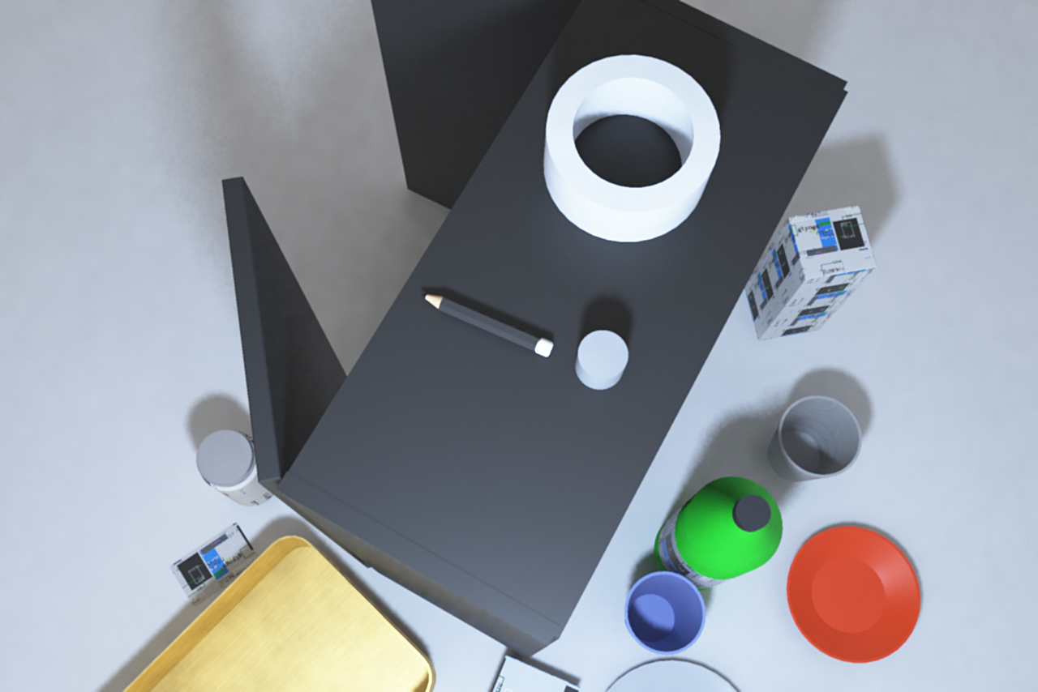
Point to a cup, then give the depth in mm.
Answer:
(665, 612), 1224 mm

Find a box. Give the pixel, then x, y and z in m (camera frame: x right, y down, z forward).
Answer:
(809, 271), at (0.289, -0.074, 1.113)

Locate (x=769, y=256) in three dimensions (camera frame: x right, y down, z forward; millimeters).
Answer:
(272, -97, 1213)

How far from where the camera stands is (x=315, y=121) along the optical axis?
1390 millimetres

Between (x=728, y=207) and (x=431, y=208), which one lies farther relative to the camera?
(x=431, y=208)

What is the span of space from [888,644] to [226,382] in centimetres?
79.2

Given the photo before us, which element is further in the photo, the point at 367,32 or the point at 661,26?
the point at 367,32

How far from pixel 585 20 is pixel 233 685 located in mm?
807

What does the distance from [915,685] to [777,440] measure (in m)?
0.310

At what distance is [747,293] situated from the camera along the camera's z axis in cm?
132.7

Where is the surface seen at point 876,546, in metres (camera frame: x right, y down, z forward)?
(0.395, 0.222, 1.236)

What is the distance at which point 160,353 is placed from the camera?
4.274 ft

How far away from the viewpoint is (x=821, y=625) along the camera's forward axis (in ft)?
4.001

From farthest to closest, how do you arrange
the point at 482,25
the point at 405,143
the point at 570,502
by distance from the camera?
the point at 405,143
the point at 482,25
the point at 570,502

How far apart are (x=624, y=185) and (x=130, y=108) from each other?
2.874 feet

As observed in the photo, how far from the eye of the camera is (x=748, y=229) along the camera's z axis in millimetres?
732

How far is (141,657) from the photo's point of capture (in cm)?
120.7

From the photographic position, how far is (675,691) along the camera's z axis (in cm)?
119.8

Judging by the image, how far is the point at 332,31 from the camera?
4.678ft
